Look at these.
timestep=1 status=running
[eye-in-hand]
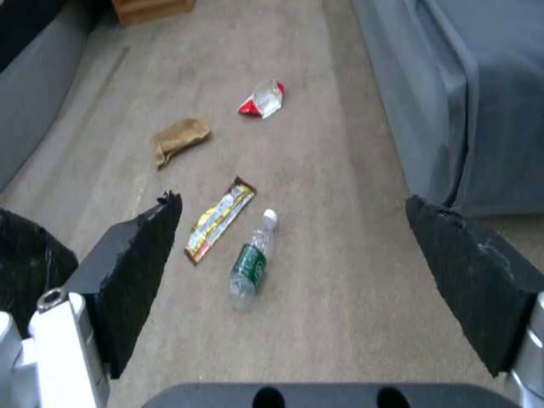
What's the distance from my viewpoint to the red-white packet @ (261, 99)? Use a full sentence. From where the picture was taken, the red-white packet @ (261, 99) is about 88.4 cm away.
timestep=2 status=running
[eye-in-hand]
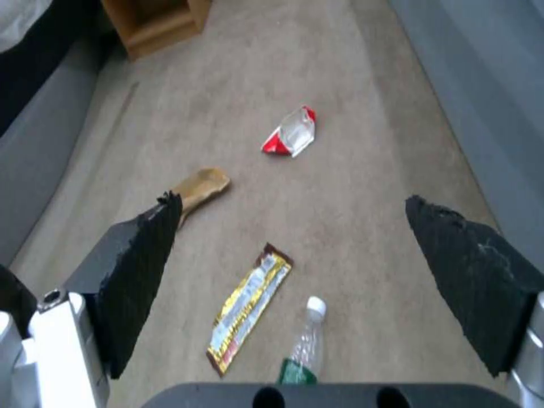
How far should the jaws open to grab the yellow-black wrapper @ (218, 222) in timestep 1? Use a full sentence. The breadth of the yellow-black wrapper @ (218, 222) in timestep 1 is about 7.3 cm.
